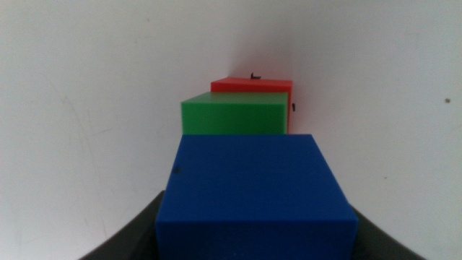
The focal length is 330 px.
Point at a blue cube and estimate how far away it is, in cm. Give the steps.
Location: (255, 206)
Edge pixels: (164, 197), (344, 197)
Size in the image = 344 - 164 = 180 px
Real size ≈ 5.4 cm
Distance from the camera = focal length · real size / size in the image = 330 · 5.4 / 180 = 9.9 cm
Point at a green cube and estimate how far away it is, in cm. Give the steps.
Location: (219, 113)
Edge pixels: (182, 113), (286, 113)
Size in the image = 286 - 182 = 104 px
Real size ≈ 5.0 cm
Distance from the camera = focal length · real size / size in the image = 330 · 5.0 / 104 = 15.9 cm
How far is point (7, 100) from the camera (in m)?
0.266
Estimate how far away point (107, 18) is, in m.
0.244
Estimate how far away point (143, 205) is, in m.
0.273
